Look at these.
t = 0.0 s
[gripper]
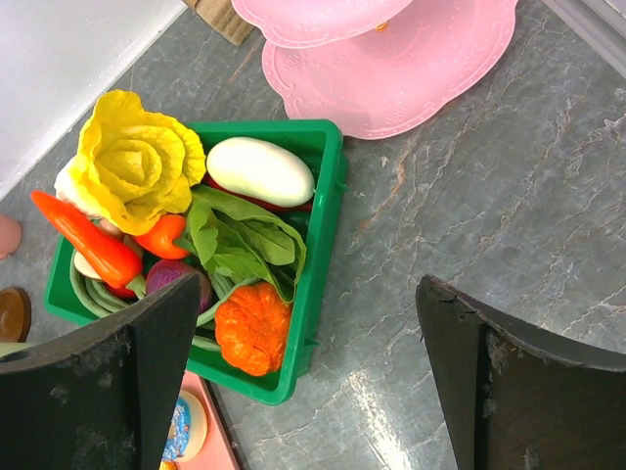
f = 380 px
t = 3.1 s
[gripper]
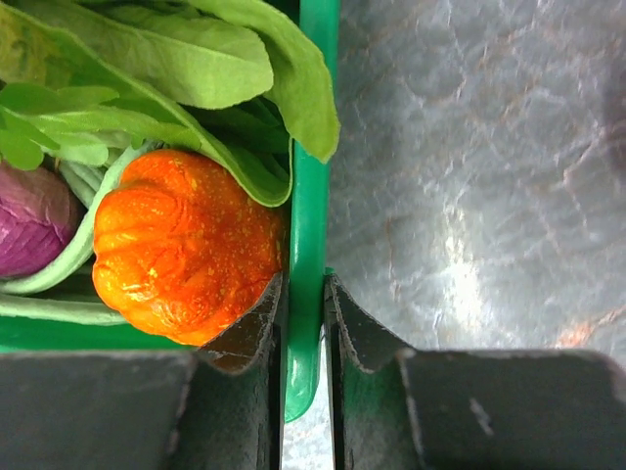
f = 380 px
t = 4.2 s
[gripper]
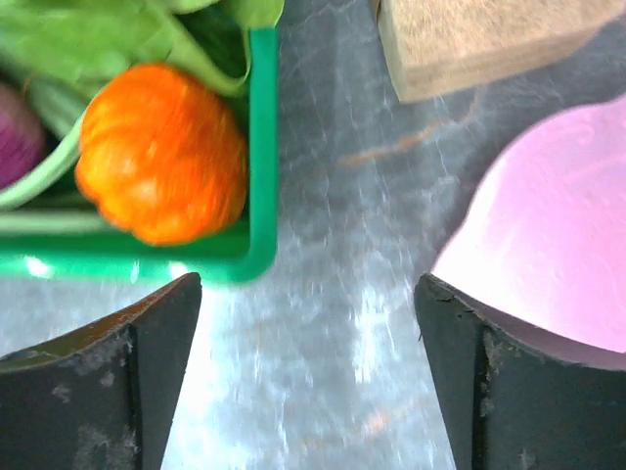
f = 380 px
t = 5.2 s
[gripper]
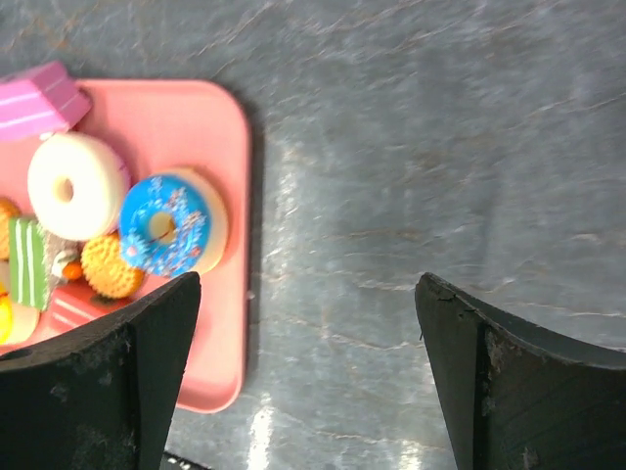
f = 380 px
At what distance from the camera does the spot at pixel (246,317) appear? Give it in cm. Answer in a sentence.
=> In this image, the depth of the spot at pixel (246,317) is roughly 25.8 cm.
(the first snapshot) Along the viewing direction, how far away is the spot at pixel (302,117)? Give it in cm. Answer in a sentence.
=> The estimated depth of the spot at pixel (302,117) from the camera is 40.1 cm.
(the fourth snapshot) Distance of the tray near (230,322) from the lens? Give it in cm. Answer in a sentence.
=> By my estimate, the tray near (230,322) is 26.0 cm from the camera.
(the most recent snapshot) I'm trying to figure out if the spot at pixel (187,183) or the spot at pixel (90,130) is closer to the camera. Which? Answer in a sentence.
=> Between the spot at pixel (187,183) and the spot at pixel (90,130), the one more in the foreground is the spot at pixel (187,183).
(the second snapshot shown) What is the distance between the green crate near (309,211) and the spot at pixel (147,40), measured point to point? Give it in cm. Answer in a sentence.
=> In the real scene, the green crate near (309,211) and the spot at pixel (147,40) are separated by 7.8 cm, point to point.
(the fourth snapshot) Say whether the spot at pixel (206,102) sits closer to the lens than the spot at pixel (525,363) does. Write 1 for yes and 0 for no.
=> 0
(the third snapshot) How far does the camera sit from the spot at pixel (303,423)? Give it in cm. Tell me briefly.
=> The spot at pixel (303,423) sits 25.2 cm from the camera.
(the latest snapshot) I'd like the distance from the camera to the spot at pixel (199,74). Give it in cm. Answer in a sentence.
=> The photo places the spot at pixel (199,74) at a depth of 23.6 cm.
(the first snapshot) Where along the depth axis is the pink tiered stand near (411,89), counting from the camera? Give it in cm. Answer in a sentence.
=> Looking through the camera, the pink tiered stand near (411,89) is about 35.8 cm away.
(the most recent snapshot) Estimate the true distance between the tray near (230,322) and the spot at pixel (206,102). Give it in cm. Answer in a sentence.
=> The real-world distance between the tray near (230,322) and the spot at pixel (206,102) is approximately 14.3 cm.
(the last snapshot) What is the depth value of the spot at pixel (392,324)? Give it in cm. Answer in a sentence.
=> Looking through the camera, the spot at pixel (392,324) is about 23.1 cm away.
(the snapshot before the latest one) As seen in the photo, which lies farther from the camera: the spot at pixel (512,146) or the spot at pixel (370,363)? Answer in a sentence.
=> In terms of distance to the camera, between the spot at pixel (512,146) and the spot at pixel (370,363) the larger belongs to the spot at pixel (370,363).
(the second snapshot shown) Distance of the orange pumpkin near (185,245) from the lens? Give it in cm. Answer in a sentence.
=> The range from the camera to the orange pumpkin near (185,245) is 13.3 cm.
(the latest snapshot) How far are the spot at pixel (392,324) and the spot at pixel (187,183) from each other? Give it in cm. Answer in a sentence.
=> Measured point to point, the spot at pixel (392,324) and the spot at pixel (187,183) are 14.7 cm apart.
